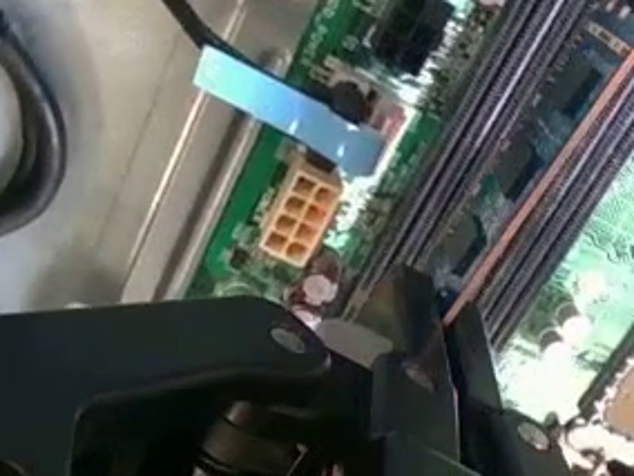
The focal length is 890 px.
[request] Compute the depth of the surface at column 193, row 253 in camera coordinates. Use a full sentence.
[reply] Seen from the camera, the surface at column 193, row 253 lies at a depth of 197 millimetres.
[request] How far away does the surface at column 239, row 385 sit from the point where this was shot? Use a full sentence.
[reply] In this image, the depth of the surface at column 239, row 385 is roughly 101 millimetres.
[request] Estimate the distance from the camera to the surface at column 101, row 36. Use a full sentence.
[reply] In camera coordinates, the surface at column 101, row 36 has a depth of 187 millimetres.
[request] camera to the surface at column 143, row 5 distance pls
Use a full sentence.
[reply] The camera is separated from the surface at column 143, row 5 by 185 millimetres.
